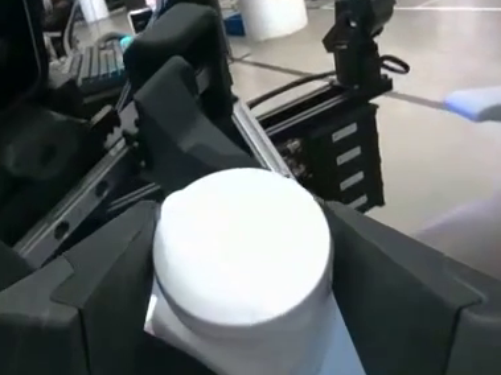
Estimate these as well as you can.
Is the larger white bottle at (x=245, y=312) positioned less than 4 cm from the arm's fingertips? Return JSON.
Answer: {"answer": true}
